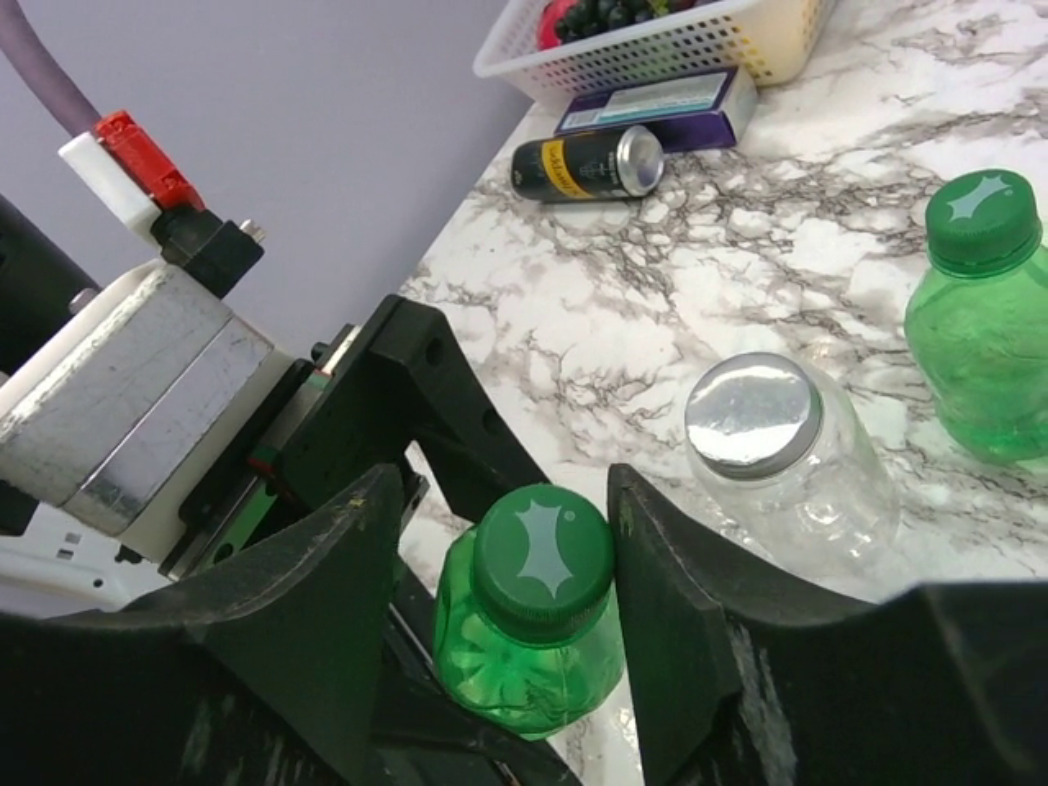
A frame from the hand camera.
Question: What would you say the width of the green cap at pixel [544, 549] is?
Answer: 1.1 inches

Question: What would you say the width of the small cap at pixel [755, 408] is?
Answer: 2.0 inches

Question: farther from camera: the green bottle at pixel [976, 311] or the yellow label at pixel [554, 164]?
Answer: The yellow label

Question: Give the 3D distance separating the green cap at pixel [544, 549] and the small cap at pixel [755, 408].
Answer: 6.0 inches

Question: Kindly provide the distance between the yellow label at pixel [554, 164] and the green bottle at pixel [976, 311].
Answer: 16.3 inches

